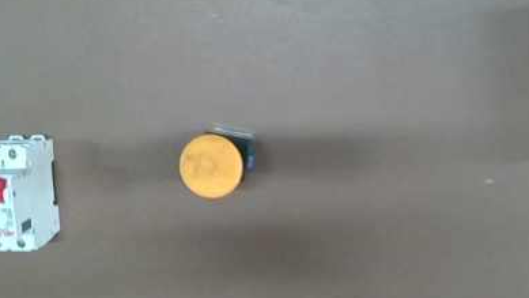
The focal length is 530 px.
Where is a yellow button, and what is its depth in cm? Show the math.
Pixel: (211, 162)
Edge pixels: (211, 134), (211, 197)
Span in pixels = 197 - 134 = 63 px
Real span ~ 3.9 cm
Depth = focal length * real span / span in pixels = 530 * 3.9 / 63 = 32.8 cm
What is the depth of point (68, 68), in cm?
39.4
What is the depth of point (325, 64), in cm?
38.4
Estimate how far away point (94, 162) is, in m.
0.405
